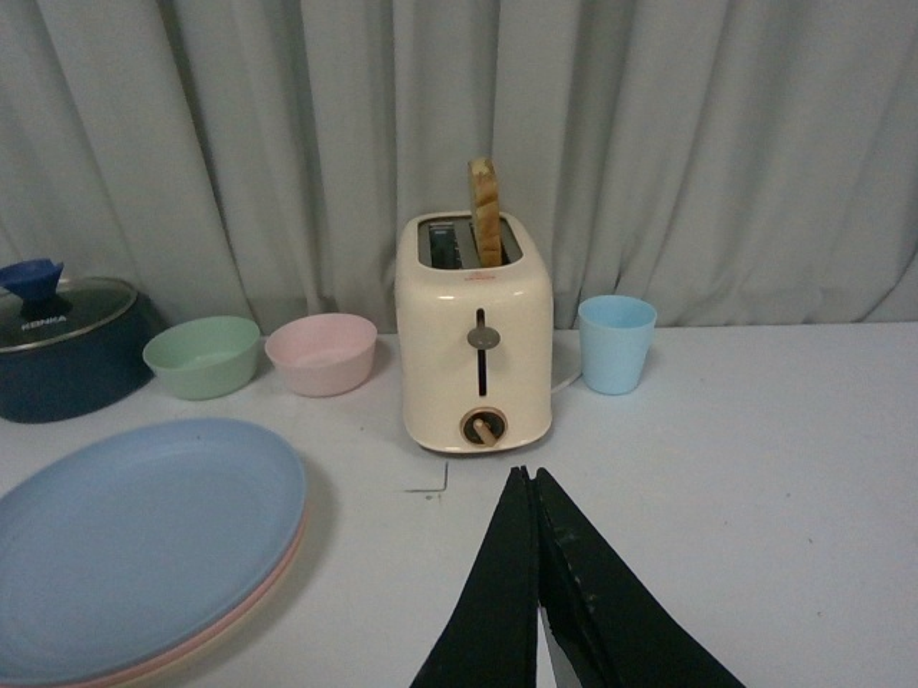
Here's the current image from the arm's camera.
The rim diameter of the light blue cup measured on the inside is 7.0 cm.
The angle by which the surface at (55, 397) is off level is 84°.
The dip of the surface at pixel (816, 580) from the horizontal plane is 0°.
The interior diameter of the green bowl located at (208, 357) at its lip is 10.7 cm.
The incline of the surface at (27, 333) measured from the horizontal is 6°.
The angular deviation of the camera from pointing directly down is 61°.
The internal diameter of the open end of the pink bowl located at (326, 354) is 11.0 cm.
